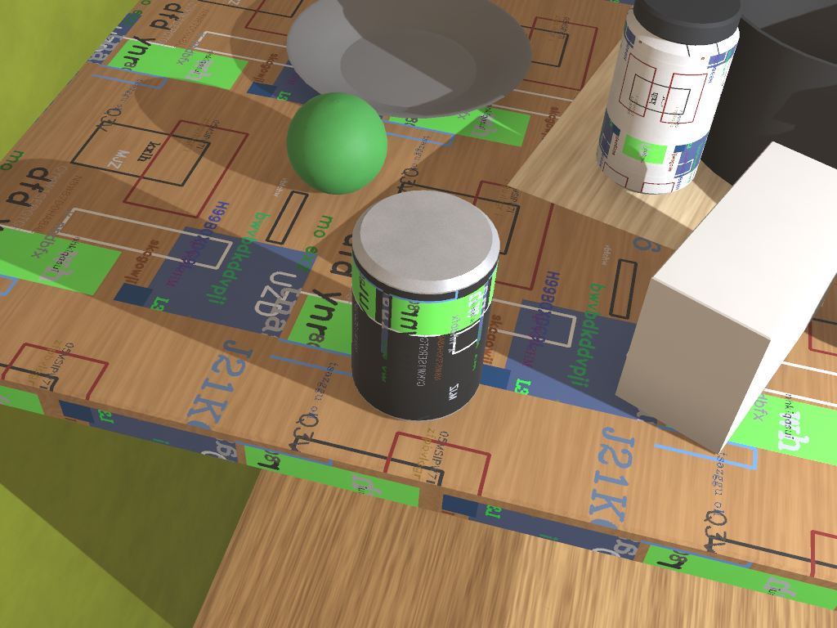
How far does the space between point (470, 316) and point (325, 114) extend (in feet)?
0.668

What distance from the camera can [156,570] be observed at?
119.2 cm

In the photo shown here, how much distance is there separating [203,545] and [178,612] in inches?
3.63

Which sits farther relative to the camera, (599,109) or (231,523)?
(231,523)

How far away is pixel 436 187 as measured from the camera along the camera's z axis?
69.9 cm

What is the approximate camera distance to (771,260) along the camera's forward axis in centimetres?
52.4

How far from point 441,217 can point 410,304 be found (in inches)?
2.08

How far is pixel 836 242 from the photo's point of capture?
0.535 meters

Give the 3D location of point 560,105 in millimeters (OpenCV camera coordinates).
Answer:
(108, -158, 771)

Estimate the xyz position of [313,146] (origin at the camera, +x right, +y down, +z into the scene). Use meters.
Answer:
(-0.066, -0.106, 0.643)

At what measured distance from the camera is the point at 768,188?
22.16 inches

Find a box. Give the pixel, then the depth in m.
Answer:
(735, 298), 0.504 m

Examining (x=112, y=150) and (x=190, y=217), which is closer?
(x=190, y=217)

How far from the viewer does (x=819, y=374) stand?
60.1 cm

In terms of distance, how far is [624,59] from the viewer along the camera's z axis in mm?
649

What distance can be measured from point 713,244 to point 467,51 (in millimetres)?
347

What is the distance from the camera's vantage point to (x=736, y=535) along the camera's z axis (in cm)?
52.4

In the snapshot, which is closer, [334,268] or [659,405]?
[659,405]

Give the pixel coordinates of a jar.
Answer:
(666, 91)
